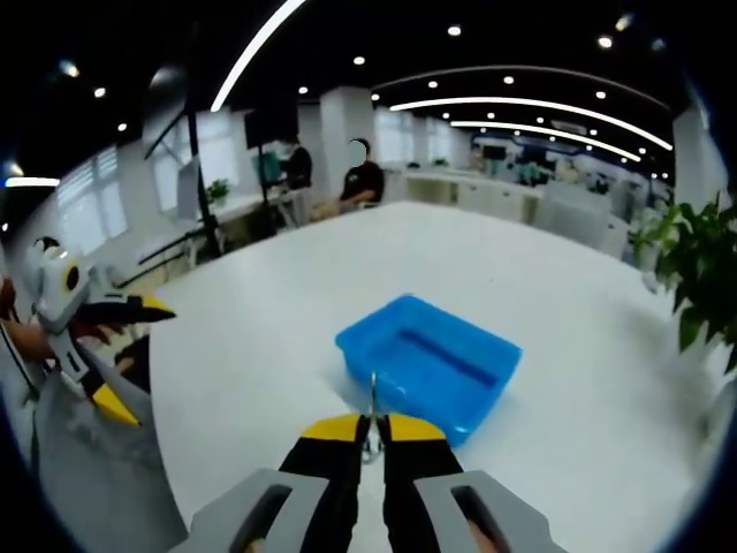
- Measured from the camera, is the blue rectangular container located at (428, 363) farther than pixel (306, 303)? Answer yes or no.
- no
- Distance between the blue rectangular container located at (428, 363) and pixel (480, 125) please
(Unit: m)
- 5.72 m
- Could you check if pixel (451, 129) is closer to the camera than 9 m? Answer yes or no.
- yes
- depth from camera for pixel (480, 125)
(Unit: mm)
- 3978 mm
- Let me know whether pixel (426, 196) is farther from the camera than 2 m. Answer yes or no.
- yes
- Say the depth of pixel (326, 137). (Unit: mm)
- 3071 mm
